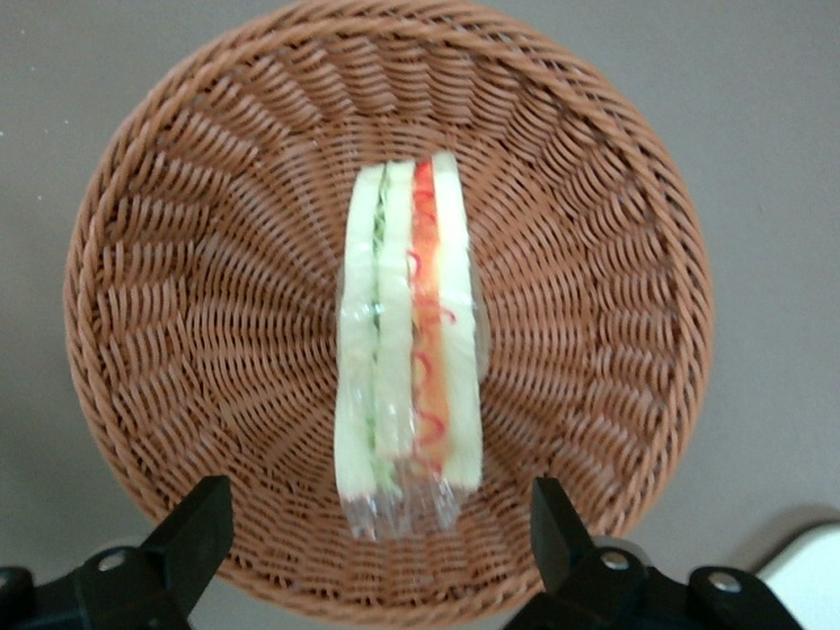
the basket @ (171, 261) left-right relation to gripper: left
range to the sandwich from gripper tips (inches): 2
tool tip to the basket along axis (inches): 4
